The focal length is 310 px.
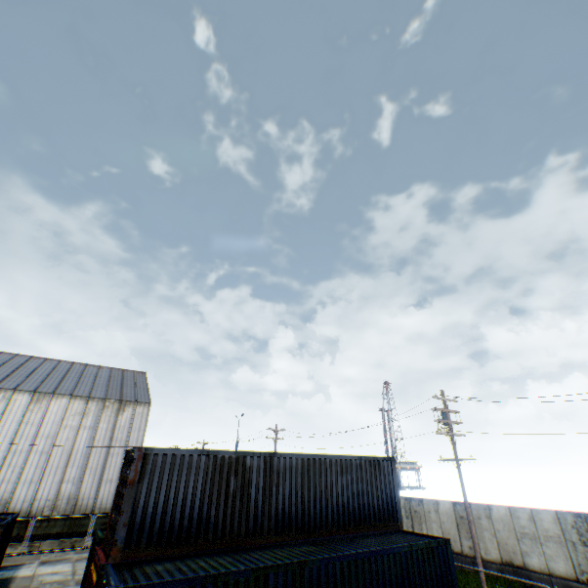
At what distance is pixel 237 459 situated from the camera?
39.2ft

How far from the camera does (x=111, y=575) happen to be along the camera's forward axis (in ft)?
25.4

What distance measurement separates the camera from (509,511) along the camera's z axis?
1820cm

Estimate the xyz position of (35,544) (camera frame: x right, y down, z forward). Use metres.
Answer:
(-19.06, 18.55, 23.12)

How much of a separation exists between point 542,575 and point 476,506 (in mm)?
4027

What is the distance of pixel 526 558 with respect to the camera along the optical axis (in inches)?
668

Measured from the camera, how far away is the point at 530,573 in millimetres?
16621

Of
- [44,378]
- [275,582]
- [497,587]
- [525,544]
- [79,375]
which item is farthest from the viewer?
[79,375]

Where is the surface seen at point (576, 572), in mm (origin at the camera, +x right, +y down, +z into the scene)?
(14010, 13841, 15221)

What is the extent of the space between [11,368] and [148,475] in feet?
111

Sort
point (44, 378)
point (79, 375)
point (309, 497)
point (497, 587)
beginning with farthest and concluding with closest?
point (79, 375) > point (44, 378) > point (497, 587) > point (309, 497)

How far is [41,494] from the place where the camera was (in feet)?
82.5

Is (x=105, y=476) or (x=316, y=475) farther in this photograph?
(x=105, y=476)

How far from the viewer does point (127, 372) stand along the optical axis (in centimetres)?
4239

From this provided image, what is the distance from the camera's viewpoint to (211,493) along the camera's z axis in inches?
433

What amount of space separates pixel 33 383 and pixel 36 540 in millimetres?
13619

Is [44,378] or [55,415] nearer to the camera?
[55,415]

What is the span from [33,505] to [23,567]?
22.2 ft

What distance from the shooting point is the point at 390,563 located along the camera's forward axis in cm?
1074

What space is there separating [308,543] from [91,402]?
2782 centimetres

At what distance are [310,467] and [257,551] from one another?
11.8 feet

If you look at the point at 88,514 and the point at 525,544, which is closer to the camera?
the point at 525,544

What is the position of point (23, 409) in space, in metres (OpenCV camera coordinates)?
(-23.86, 10.30, 27.80)
